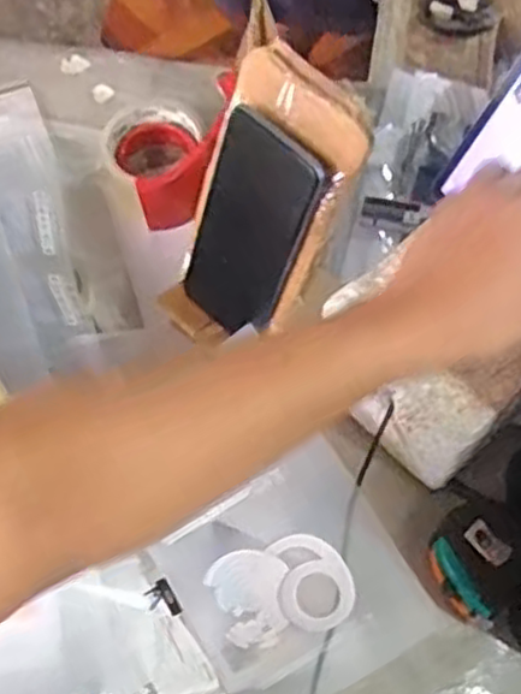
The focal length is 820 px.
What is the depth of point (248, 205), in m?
0.575
